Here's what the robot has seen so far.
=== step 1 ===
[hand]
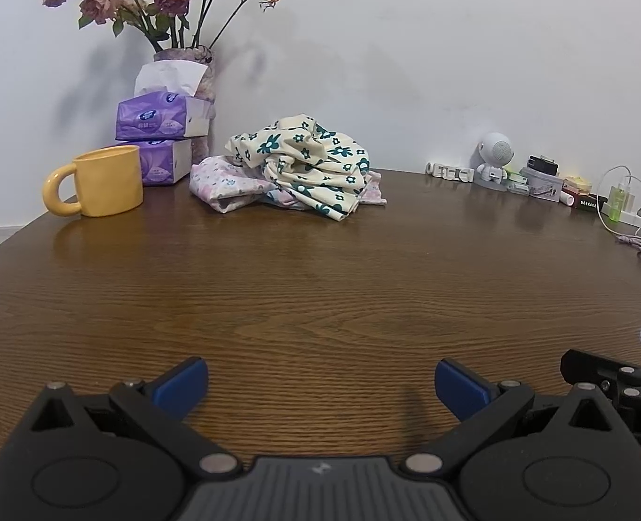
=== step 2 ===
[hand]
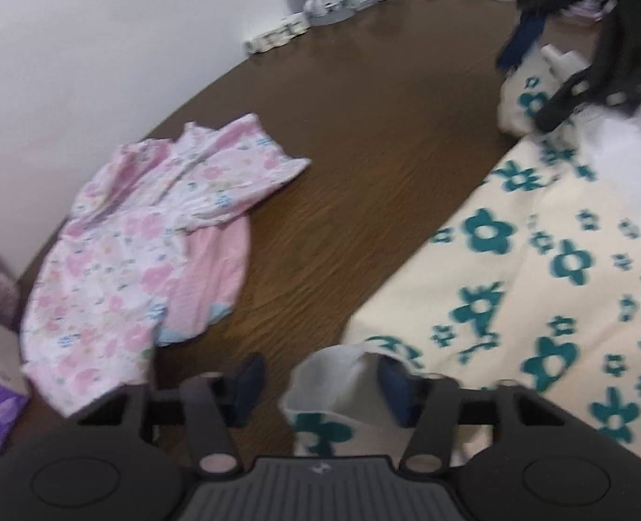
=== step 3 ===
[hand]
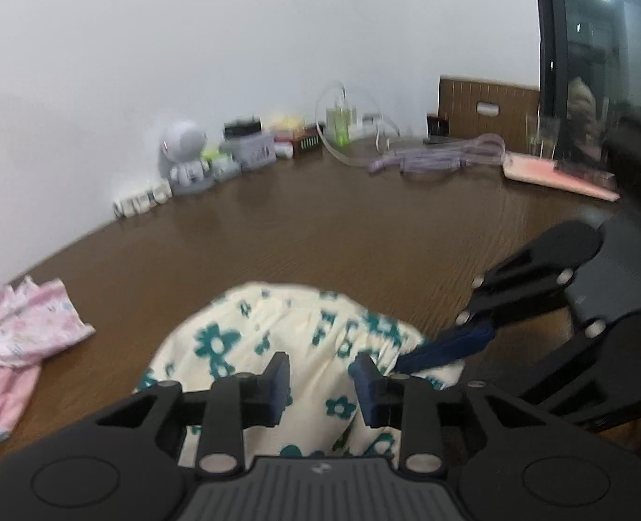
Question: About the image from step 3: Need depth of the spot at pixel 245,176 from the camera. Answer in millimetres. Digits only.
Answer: 649

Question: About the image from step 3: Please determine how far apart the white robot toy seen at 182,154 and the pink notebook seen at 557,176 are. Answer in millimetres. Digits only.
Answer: 692

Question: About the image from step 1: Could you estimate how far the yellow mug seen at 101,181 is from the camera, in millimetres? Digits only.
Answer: 364

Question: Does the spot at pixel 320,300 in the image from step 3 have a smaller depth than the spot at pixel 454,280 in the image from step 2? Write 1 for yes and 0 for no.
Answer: 0

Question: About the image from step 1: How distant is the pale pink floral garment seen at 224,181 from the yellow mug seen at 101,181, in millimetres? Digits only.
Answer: 159

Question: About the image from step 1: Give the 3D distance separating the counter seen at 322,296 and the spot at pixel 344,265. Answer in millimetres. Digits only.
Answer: 57

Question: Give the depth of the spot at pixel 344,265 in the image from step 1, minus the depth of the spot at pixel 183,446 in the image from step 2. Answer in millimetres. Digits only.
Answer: 135

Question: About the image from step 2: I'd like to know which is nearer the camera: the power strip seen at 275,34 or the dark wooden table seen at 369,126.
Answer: dark wooden table

